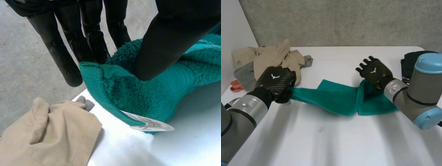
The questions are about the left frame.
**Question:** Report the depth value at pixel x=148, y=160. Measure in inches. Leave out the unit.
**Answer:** 9.0

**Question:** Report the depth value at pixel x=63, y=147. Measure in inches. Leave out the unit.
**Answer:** 10.5

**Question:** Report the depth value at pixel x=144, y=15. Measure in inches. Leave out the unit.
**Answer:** 34.4

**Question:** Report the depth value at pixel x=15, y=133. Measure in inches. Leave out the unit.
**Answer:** 11.9

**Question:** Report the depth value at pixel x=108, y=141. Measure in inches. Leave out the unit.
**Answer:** 12.3

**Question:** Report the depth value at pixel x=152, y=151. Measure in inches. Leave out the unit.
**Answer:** 9.3

